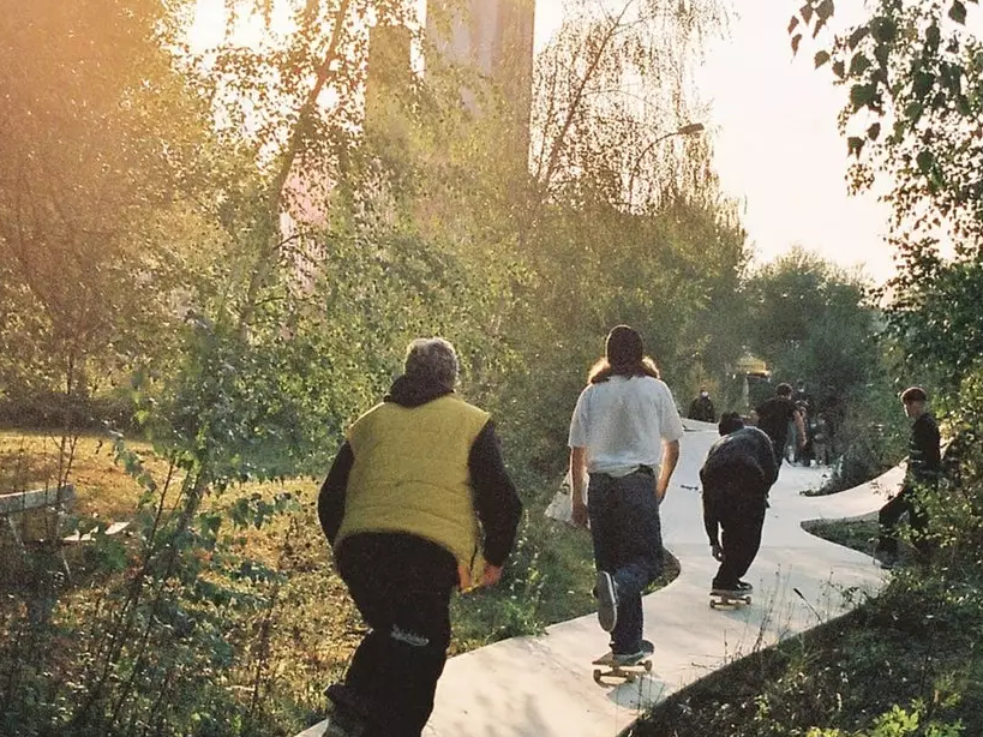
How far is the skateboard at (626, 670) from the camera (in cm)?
880.5
